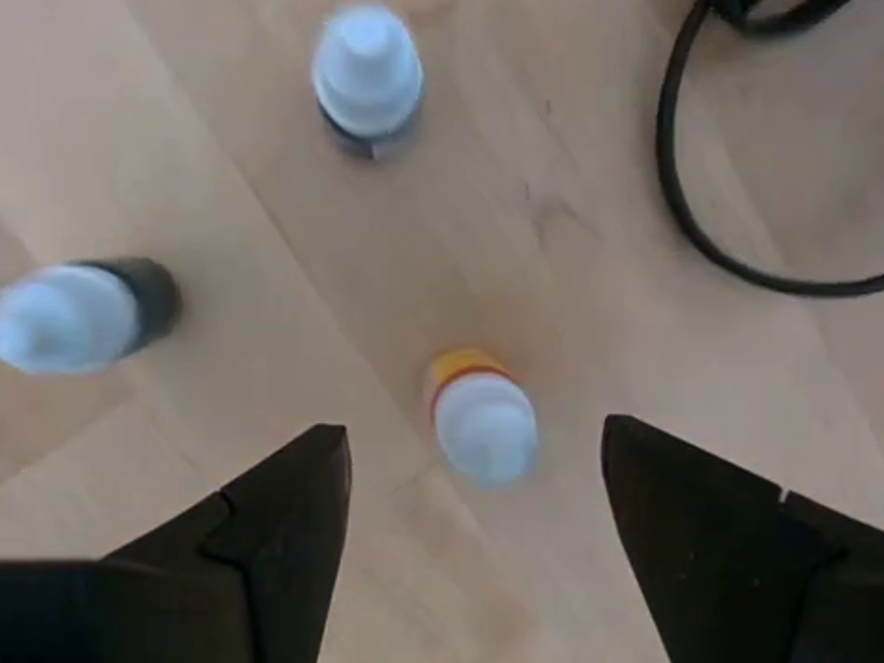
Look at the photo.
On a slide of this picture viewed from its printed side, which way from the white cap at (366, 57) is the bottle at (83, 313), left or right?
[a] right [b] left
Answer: b
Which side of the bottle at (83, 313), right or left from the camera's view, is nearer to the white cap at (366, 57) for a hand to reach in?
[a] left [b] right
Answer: b
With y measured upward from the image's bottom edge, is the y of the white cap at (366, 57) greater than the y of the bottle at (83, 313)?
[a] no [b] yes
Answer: b
